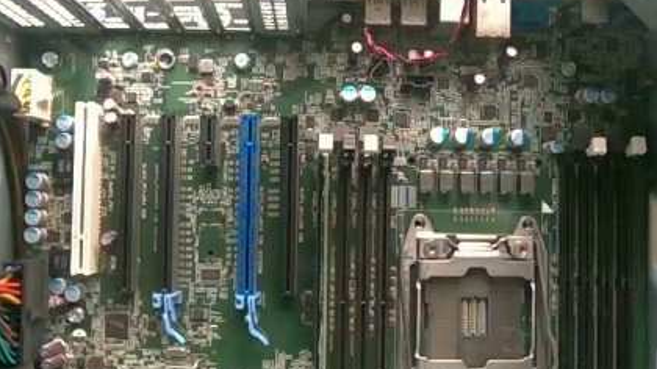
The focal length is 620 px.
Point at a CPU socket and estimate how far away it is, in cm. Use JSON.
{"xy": [473, 307], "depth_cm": 31.7}
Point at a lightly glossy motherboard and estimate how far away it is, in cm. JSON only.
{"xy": [265, 174], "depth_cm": 32.1}
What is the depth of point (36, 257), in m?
0.317
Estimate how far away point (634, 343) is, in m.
0.319
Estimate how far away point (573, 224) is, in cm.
31.9
